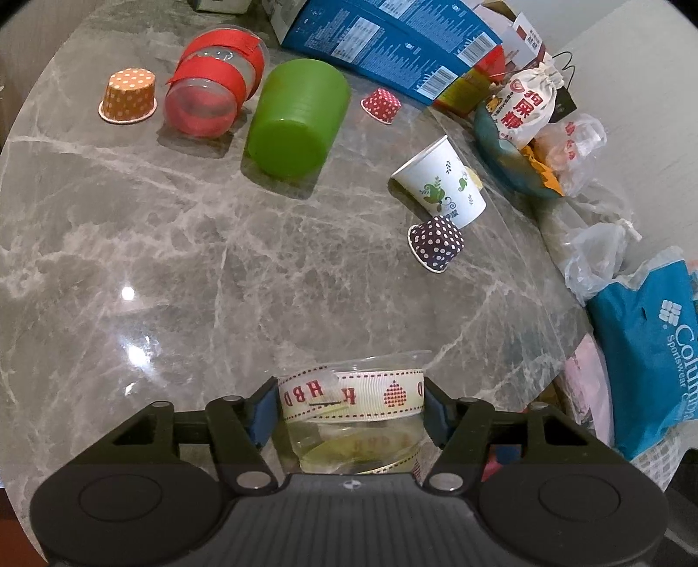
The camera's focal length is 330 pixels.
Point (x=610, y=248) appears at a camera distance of 496 mm.
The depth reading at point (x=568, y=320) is 454 mm.
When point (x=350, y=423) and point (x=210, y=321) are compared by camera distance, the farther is point (x=210, y=321).
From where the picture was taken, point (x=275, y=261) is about 191 mm away.
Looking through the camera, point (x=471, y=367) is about 256 mm away.
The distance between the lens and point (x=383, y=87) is 426 mm.
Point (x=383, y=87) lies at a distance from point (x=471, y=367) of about 438 mm.
